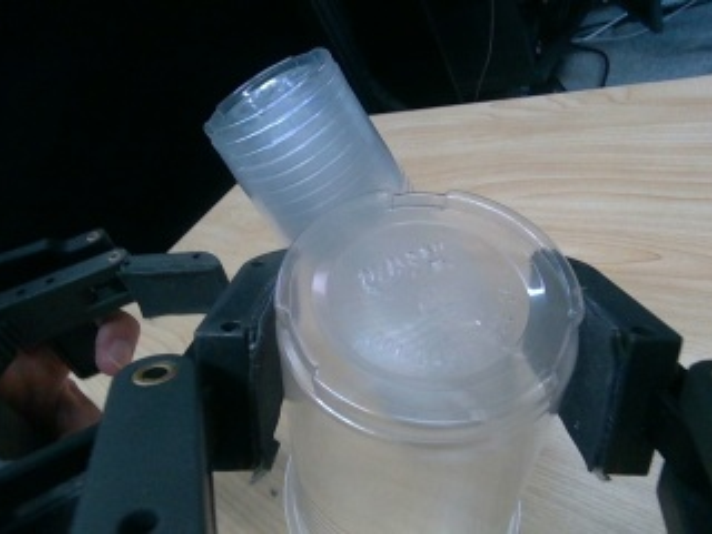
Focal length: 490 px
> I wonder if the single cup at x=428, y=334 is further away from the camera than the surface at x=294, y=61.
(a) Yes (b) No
(b)
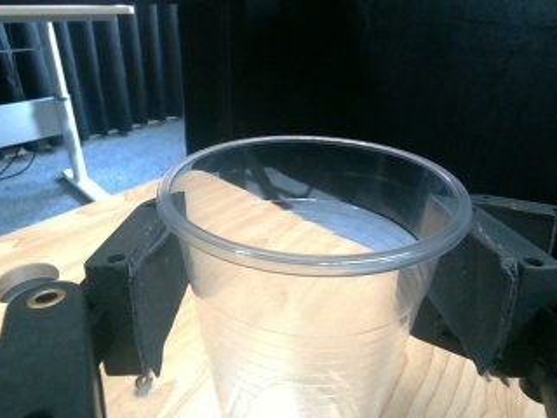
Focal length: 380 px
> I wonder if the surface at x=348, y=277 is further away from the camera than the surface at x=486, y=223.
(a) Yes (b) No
(b)
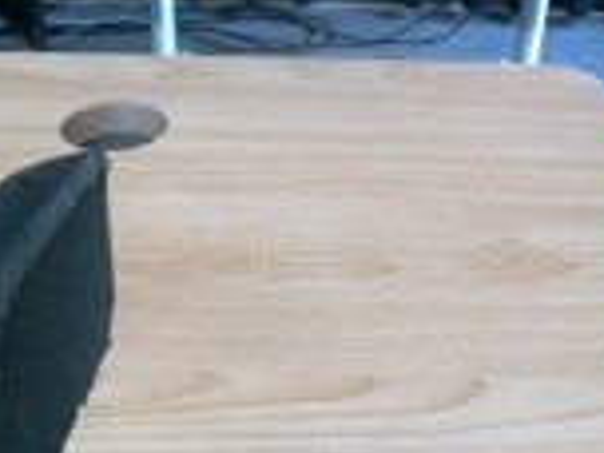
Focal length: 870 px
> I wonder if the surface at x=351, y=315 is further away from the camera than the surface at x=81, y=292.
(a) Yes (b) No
(a)
